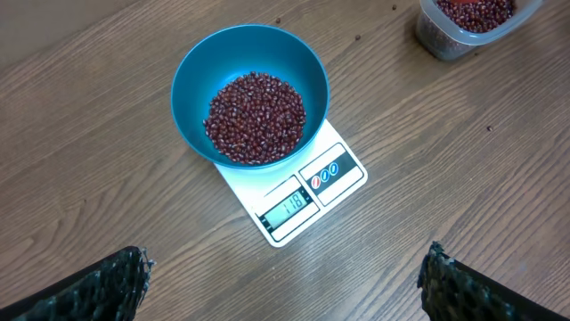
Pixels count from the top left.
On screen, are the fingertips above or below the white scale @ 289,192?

Below.

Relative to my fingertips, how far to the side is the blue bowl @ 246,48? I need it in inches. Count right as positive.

-1.9

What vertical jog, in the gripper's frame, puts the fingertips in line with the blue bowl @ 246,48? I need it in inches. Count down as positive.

-1.6

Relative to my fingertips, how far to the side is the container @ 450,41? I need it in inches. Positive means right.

+8.6

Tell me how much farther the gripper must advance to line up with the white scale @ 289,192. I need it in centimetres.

23.5

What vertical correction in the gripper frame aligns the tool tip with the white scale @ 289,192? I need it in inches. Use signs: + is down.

+4.7

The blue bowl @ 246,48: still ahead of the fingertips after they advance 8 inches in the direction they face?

Yep.

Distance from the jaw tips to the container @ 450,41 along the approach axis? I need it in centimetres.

34.1

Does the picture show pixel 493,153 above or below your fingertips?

Above.

